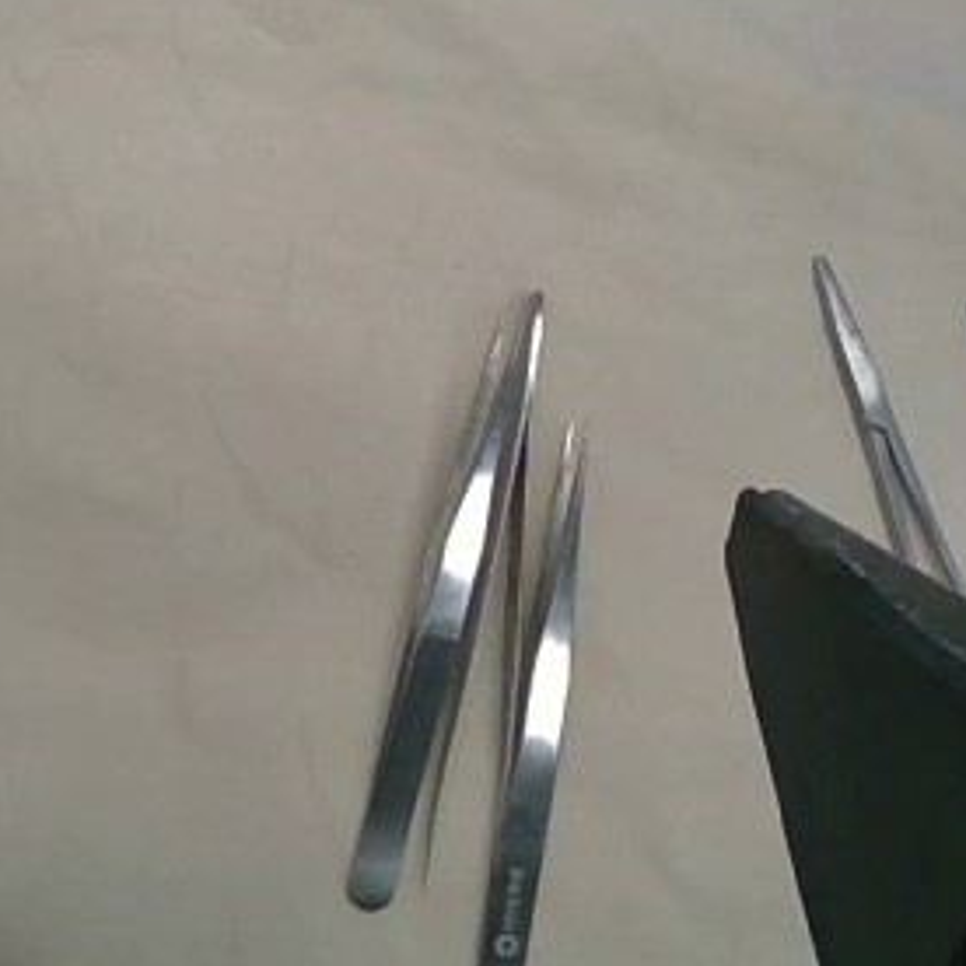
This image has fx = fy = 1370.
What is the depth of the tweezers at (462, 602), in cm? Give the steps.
True size ≈ 13.5 cm
Opposite edges: (387, 903), (539, 296)
Size in pixels = √((539 - 387)² + (903 - 296)²) = 626 px
Distance from the camera = focal length × true size / size in pixels = 1370 × 13.5 / 626 = 29.5 cm
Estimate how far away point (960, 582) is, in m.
0.326
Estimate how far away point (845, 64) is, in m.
0.347
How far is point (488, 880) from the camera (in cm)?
28.9
